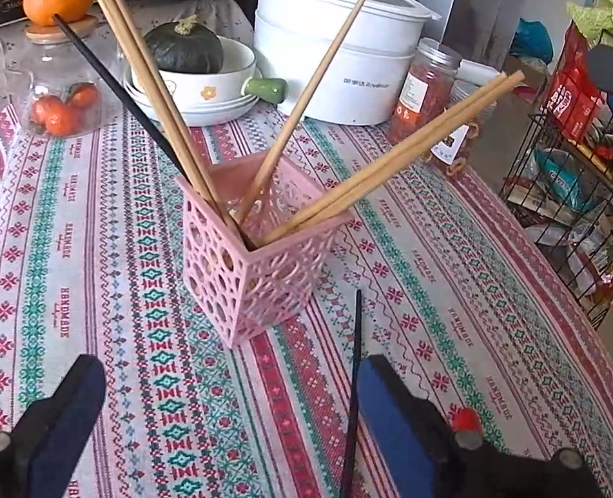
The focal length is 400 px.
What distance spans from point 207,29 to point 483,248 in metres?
0.400

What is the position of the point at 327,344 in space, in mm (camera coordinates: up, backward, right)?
(-69, -283, 17)

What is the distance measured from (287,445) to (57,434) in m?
0.183

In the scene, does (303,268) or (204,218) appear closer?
(204,218)

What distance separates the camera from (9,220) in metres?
0.277

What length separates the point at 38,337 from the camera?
0.223 meters

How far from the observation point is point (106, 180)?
34.3cm

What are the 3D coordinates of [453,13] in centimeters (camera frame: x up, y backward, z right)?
(41.5, -58.8, 28.4)

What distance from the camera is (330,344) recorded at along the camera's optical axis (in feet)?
0.931

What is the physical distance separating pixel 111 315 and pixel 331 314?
16.5 centimetres

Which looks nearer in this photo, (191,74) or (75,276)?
(75,276)

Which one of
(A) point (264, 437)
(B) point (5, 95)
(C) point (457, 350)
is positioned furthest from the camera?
(B) point (5, 95)

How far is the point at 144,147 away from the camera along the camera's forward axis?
0.391 meters

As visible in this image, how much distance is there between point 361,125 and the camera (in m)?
0.505

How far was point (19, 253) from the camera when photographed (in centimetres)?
26.0

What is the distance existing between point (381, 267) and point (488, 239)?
0.163m

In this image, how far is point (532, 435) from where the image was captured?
26.0cm

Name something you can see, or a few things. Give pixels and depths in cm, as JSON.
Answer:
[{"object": "patterned tablecloth", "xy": [144, 265], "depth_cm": 28.8}, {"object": "black chopstick", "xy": [347, 473], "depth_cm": 21.7}, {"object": "pink basket", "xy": [247, 265], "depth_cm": 19.8}]
